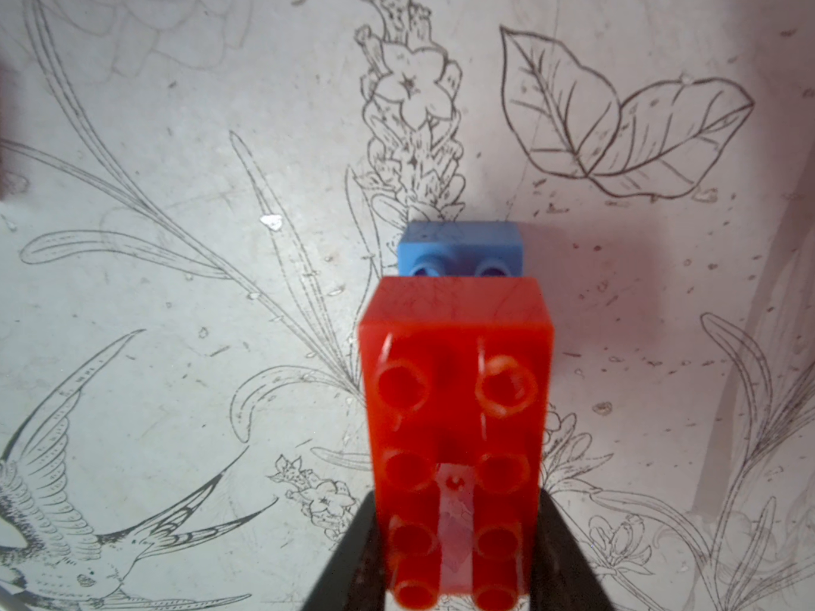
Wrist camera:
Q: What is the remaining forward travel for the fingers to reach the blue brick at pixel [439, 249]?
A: 36mm.
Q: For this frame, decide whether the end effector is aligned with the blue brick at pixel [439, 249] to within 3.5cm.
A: No.
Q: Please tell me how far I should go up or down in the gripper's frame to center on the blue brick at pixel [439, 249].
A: 48mm up.
